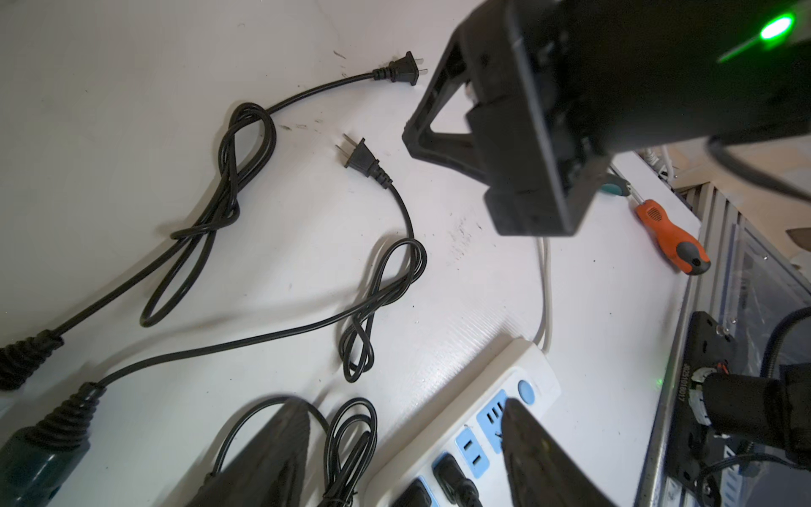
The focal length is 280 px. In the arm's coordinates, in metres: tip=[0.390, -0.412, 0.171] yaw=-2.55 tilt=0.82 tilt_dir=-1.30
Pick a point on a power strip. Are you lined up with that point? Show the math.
Power strip: at (463, 434)
Going straight down, the gripper lands at: (347, 373)
Offset right in the image ≈ 0.089 m
Offset up in the image ≈ -0.043 m
Image right, in the arm's axes = (cos(yaw), sin(yaw)) = (cos(-2.55), sin(-2.55)) = (-0.830, -0.558)
Image up, in the arm's axes = (-sin(yaw), cos(yaw)) = (0.558, -0.830)
Move = offset right * image right + offset up * image up = 0.089 * (-0.830, -0.558) + (-0.043) * (0.558, -0.830) = (-0.098, -0.014) m
Goal = tip + move = (0.390, -0.412) + (-0.098, -0.014) = (0.292, -0.426) m
Distance to move = sqrt((-0.098)^2 + (-0.014)^2) = 0.099 m
Lined up (within 0.02 m)? 0.099 >= 0.02, so no
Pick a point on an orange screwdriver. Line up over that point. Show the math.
Orange screwdriver: at (682, 249)
Going straight down, the gripper lands at: (347, 373)
Offset right in the image ≈ 0.404 m
Offset up in the image ≈ 0.125 m
Image right, in the arm's axes = (cos(yaw), sin(yaw)) = (cos(-2.55), sin(-2.55)) = (-0.830, -0.558)
Image up, in the arm's axes = (-sin(yaw), cos(yaw)) = (0.558, -0.830)
Move = offset right * image right + offset up * image up = 0.404 * (-0.830, -0.558) + 0.125 * (0.558, -0.830) = (-0.266, -0.329) m
Goal = tip + move = (0.390, -0.412) + (-0.266, -0.329) = (0.124, -0.741) m
Distance to move = sqrt((-0.266)^2 + (-0.329)^2) = 0.423 m
Lined up to begin with (within 0.02 m)? 0.423 >= 0.02, so no
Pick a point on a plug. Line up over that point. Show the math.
Plug: at (401, 71)
Going straight down, the gripper lands at: (347, 373)
Offset right in the image ≈ 0.037 m
Offset up in the image ≈ 0.270 m
Image right, in the arm's axes = (cos(yaw), sin(yaw)) = (cos(-2.55), sin(-2.55)) = (-0.830, -0.558)
Image up, in the arm's axes = (-sin(yaw), cos(yaw)) = (0.558, -0.830)
Move = offset right * image right + offset up * image up = 0.037 * (-0.830, -0.558) + 0.270 * (0.558, -0.830) = (0.120, -0.245) m
Goal = tip + move = (0.390, -0.412) + (0.120, -0.245) = (0.510, -0.657) m
Distance to move = sqrt(0.120^2 + (-0.245)^2) = 0.273 m
Lined up to begin with (within 0.02 m)? 0.273 >= 0.02, so no
